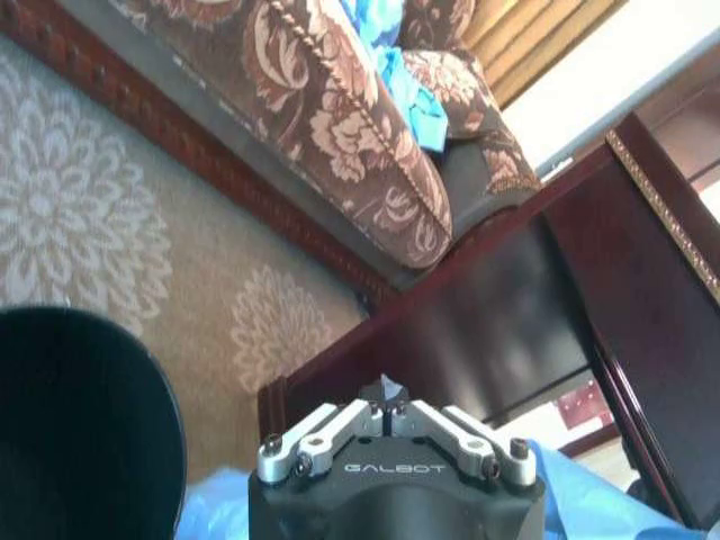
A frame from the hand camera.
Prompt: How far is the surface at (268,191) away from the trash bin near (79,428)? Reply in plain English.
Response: Close to 58 cm.

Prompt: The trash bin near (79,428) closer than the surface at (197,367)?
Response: Yes.

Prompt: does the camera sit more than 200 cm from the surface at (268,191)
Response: No.

